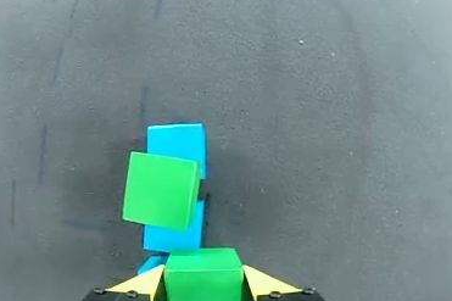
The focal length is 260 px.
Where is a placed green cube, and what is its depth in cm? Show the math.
Position in the image: (161, 189)
Edge pixels: (125, 185), (196, 197)
Span in the image = sqrt((196 - 125)**2 + (197 - 185)**2) = 72 px
Real span ~ 3.2 cm
Distance from the camera = focal length * real span / span in the image = 260 * 3.2 / 72 = 11.6 cm
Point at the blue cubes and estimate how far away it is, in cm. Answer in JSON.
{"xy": [176, 149], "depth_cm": 13.9}
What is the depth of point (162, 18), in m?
0.17
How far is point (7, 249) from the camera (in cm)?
17.4
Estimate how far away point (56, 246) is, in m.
0.17
